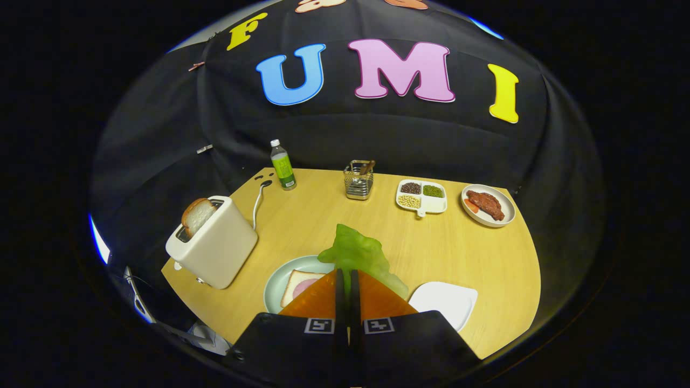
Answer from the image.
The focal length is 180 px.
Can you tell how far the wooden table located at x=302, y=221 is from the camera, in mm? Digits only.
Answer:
515
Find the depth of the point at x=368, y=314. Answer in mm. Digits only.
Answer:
76
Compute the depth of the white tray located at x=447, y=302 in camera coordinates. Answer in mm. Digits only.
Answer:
252
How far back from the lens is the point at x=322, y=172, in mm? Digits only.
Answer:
777
